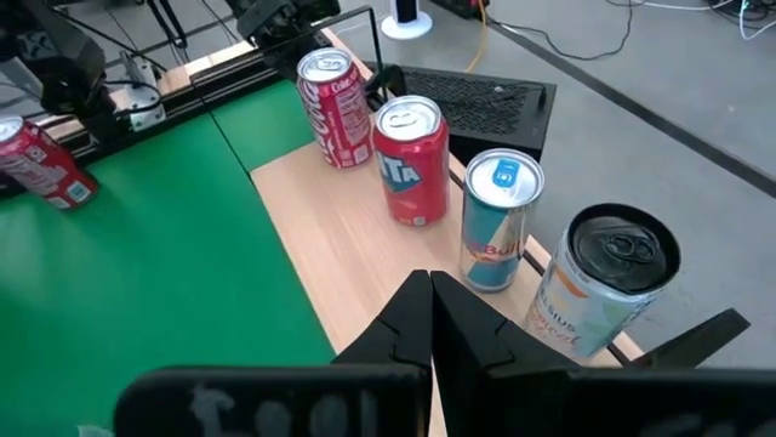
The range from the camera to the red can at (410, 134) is 0.320 meters.
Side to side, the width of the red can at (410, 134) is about 0.061 meters.
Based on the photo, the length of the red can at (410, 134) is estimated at 0.126 meters.
